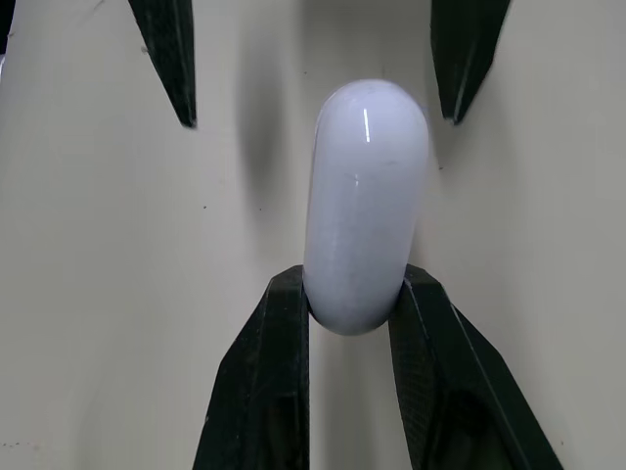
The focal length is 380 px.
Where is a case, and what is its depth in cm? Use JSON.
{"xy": [364, 196], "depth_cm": 6.8}
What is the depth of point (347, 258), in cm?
7.1
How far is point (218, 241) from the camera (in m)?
0.145
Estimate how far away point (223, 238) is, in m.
0.145
